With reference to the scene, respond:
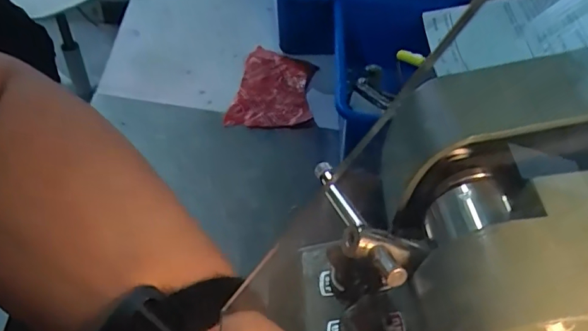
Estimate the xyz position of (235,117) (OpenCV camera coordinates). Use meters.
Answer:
(-0.045, -0.036, 0.374)

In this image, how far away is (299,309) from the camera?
0.680 feet

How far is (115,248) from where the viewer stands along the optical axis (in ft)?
0.660

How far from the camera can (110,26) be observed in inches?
81.70

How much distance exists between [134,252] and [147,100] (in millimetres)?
218

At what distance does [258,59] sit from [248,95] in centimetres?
4.3

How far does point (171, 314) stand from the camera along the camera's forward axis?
0.177 meters

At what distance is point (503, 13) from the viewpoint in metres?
0.379

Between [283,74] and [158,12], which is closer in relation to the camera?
[283,74]

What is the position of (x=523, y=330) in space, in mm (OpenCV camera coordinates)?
(56, 40, 119)

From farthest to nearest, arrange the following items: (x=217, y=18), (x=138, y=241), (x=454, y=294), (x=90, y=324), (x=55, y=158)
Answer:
(x=217, y=18) → (x=55, y=158) → (x=138, y=241) → (x=90, y=324) → (x=454, y=294)

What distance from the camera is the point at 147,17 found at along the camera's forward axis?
651 mm

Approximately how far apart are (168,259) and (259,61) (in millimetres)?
261

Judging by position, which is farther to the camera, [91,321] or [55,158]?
[55,158]

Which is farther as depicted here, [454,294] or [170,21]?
[170,21]

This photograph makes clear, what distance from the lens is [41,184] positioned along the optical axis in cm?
21.5

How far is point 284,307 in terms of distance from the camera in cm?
21.1

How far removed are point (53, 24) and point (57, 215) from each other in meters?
1.733

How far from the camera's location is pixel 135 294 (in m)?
0.183

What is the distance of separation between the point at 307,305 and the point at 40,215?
0.120 metres

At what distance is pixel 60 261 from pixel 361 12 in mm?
275

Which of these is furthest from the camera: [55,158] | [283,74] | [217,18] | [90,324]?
[217,18]

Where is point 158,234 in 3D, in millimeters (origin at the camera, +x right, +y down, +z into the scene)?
(-58, 30, 209)
